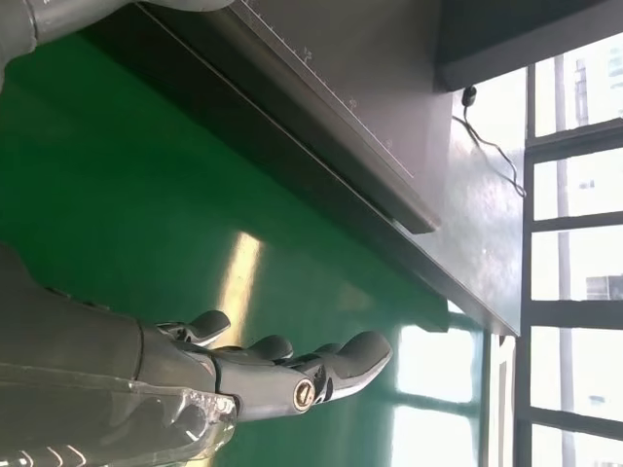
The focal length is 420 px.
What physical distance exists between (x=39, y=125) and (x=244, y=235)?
0.544 feet

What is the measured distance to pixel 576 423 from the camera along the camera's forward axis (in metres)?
2.507

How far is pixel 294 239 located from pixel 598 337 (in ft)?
9.579

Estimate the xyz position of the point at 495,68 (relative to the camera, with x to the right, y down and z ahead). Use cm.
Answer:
(16.7, -15.1, 39.8)

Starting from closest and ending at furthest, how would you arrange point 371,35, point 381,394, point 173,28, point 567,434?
point 173,28 < point 371,35 < point 381,394 < point 567,434

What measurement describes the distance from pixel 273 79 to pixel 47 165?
0.144m

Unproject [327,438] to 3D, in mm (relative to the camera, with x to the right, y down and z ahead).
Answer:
(15, 197, 400)

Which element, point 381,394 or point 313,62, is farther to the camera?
point 381,394

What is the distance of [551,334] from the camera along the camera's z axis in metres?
2.768

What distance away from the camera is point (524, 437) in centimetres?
258.8

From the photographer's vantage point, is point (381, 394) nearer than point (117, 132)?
No

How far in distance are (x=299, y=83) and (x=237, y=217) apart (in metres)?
0.125

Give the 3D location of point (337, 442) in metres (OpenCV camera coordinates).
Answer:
(0.025, 0.205, 0.411)

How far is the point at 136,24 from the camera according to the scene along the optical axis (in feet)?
0.770

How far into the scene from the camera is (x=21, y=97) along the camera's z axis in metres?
0.227

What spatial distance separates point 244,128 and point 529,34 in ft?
0.830

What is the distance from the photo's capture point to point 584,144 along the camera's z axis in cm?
309.6

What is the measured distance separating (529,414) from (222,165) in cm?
289.5

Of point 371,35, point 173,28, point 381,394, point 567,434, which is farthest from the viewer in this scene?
point 567,434

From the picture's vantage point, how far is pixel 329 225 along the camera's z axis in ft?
1.390

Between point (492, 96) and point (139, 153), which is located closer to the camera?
point (139, 153)

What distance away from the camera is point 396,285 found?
20.03 inches

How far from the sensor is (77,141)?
0.249 m
